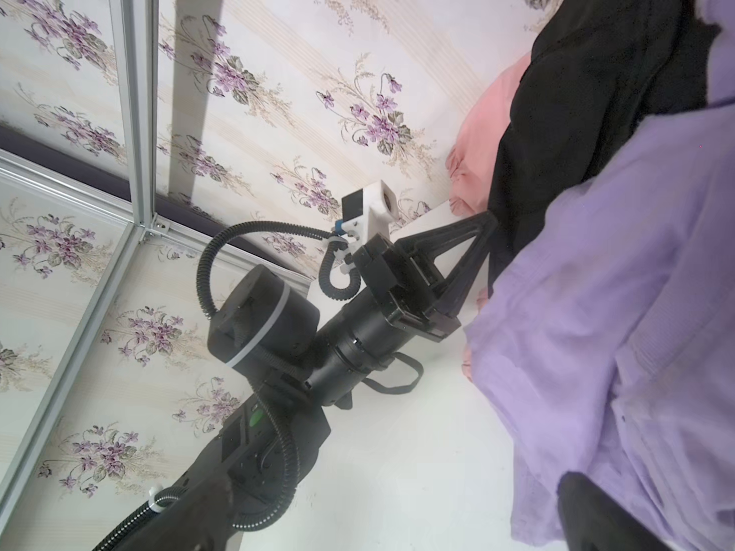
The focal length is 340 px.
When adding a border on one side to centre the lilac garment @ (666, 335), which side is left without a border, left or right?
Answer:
Left
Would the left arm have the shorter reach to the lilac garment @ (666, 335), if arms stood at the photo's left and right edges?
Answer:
No
